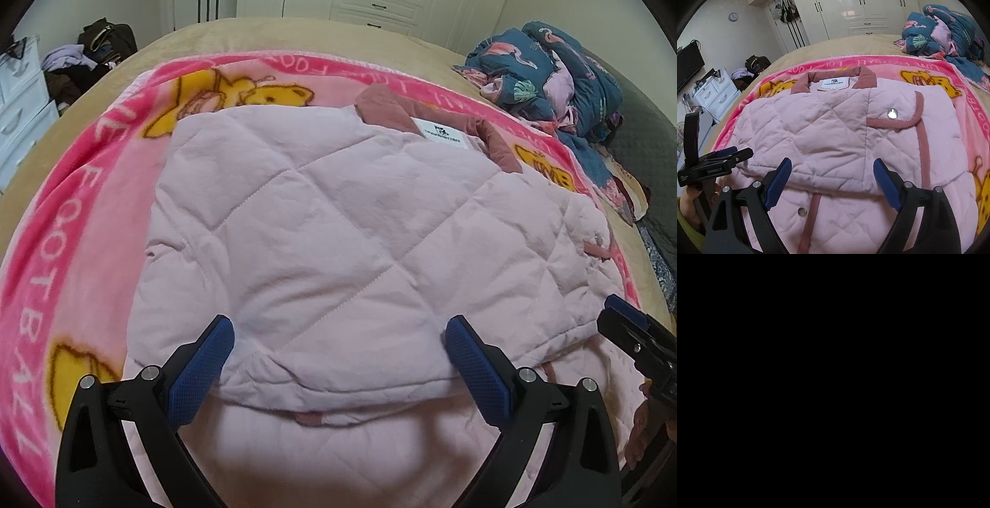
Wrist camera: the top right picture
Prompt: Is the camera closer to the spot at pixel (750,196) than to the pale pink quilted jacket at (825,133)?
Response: yes

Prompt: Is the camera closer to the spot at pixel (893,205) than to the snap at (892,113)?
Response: yes

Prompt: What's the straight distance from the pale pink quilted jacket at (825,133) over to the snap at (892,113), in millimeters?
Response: 87 millimeters

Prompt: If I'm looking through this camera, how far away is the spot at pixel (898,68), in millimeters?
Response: 348 millimeters

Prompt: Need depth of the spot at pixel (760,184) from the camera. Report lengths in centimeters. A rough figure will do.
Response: 7 centimeters

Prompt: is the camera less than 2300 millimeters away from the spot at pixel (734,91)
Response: yes

